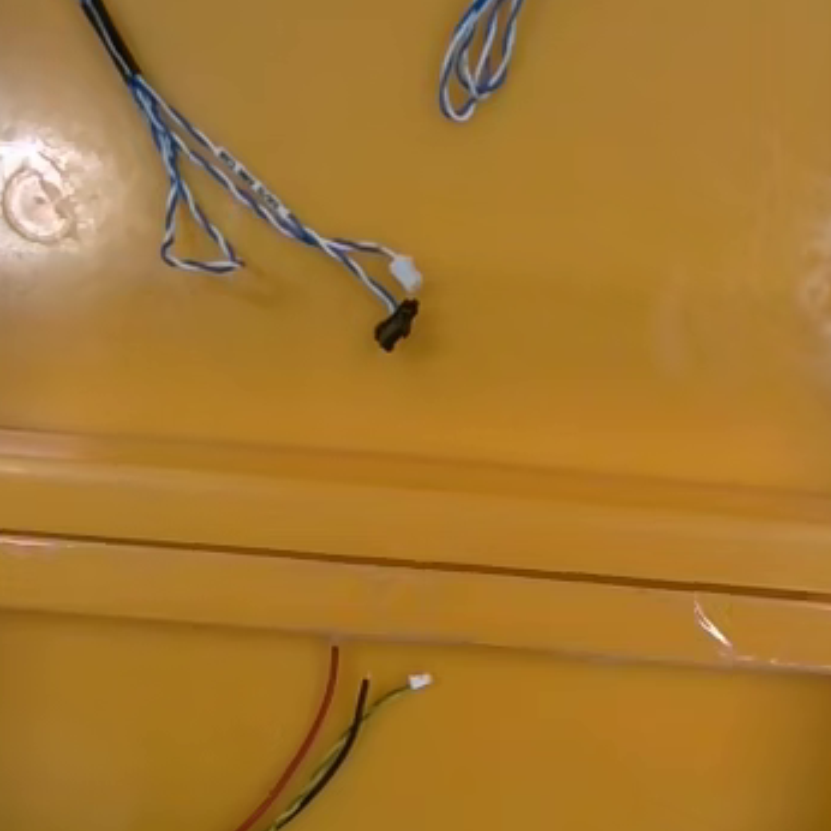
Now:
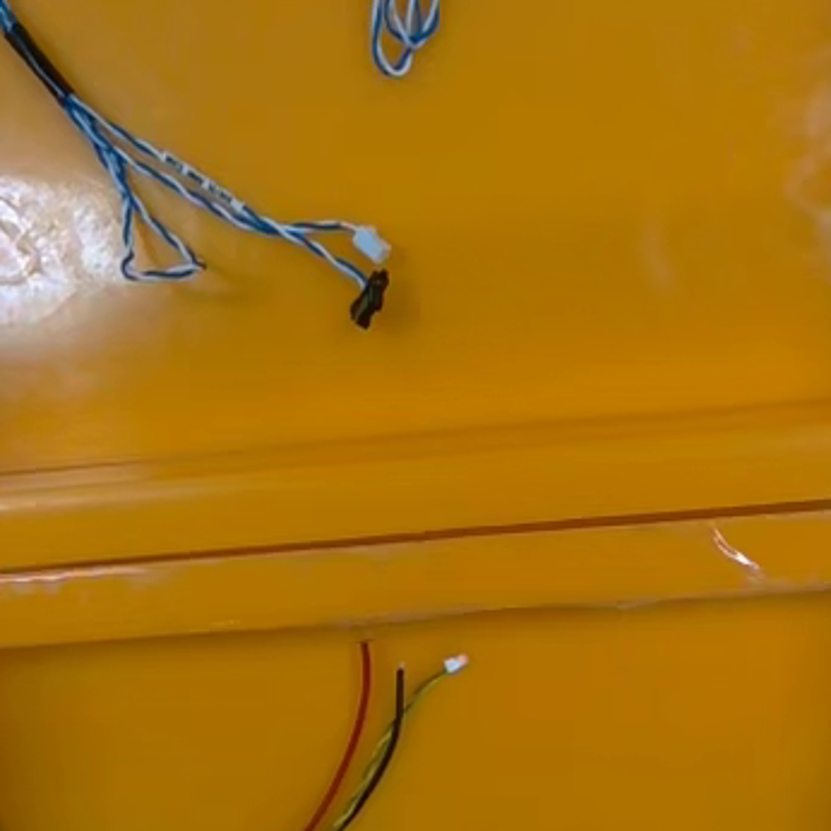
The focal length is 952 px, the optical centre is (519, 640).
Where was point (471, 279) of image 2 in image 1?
[495, 323]
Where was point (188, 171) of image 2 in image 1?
[240, 170]
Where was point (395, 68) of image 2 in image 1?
[457, 114]
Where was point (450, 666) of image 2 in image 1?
[414, 683]
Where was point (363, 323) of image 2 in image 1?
[387, 345]
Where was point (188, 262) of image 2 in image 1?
[227, 258]
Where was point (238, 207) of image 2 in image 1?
[284, 214]
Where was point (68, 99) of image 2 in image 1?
[134, 78]
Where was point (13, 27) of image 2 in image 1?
out of view
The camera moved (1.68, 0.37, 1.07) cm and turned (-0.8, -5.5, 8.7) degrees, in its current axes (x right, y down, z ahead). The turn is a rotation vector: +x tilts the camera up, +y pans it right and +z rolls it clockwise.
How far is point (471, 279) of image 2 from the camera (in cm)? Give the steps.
Same point in image 1: (495, 323)
Lens distortion: small
Without the rotation = (495, 323) rotated by (0.8, 5.5, -8.7) degrees = (537, 309)
Shift in x = 537 - 471 = 66 px
Pixels from centre = 537 - 519 = 18 px
Depth = (focal length × move right - pixels from centre × move ahead) / shift = (952 × 1.68 - 18 × 1.07) / 66 = (1599.36 - 19.26) / 66 = 1580.1 / 66 = 23.9 cm
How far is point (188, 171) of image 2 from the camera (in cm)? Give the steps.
Same point in image 1: (240, 170)
Lens distortion: small
Without the rotation = (240, 170) rotated by (0.8, 5.5, -8.7) degrees = (268, 206)
Shift in x = 268 - 188 = 80 px
Pixels from centre = 268 - 519 = -251 px
Depth = (focal length × move right - pixels from centre × move ahead) / shift = (952 × 1.68 - (-251) × 1.07) / 80 = (1599.36 - (-268.57)) / 80 = 1867.93 / 80 = 23.3 cm
